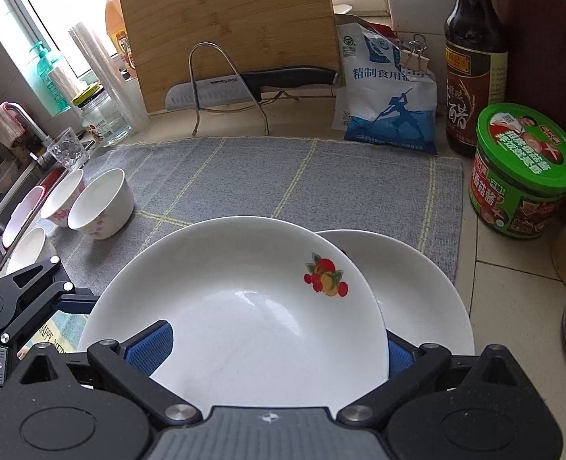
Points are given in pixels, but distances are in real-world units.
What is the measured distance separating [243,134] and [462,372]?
0.411 m

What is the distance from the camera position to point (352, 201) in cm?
28.7

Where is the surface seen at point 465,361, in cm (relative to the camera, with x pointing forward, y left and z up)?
(7.8, -6.0, -4.1)

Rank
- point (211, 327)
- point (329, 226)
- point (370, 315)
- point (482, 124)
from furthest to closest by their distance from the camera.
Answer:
point (329, 226) → point (482, 124) → point (211, 327) → point (370, 315)

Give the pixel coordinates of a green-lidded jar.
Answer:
[522, 173]

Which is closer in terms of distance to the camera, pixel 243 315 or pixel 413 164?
pixel 243 315

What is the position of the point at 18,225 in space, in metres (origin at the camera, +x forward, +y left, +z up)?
(0.649, 0.797, 0.036)

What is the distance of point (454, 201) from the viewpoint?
25.1 cm

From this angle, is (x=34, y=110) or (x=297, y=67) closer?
(x=297, y=67)

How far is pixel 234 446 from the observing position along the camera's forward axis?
4.3 centimetres

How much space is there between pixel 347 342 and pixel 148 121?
63.7 centimetres

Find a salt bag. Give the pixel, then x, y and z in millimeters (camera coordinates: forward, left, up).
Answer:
[389, 100], at (292, -116, 142)

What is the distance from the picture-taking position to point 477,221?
9.22 inches

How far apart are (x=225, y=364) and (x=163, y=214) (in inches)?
10.40

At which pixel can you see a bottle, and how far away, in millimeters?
(476, 68), 203 millimeters

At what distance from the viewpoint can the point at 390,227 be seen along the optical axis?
0.255 m

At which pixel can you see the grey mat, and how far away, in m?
(280, 181), 0.333 m

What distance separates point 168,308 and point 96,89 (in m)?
0.611

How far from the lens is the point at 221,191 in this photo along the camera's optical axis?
0.354 meters

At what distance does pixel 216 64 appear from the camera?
1.237 ft

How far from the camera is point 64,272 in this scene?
176 millimetres
